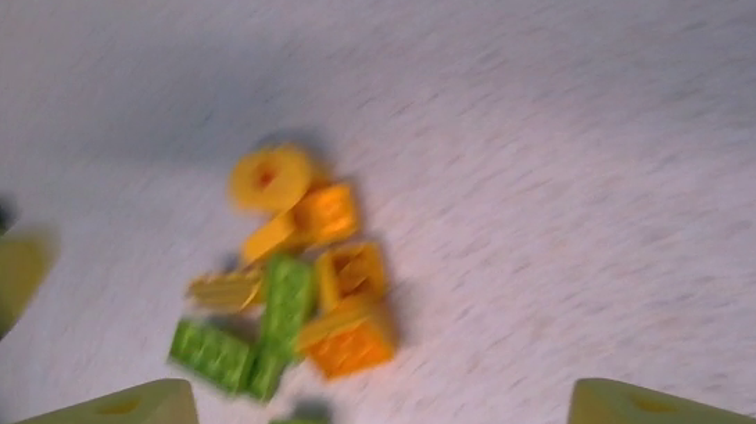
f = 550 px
Turning the photo 90 degrees so its right edge becomes the bottom, would the lime-green plastic brick @ (210, 351) be above or below the gripper?
above

When listing objects in order starting from the image's right edge, does the slanted green brick @ (268, 365) come before or after the gripper?
after

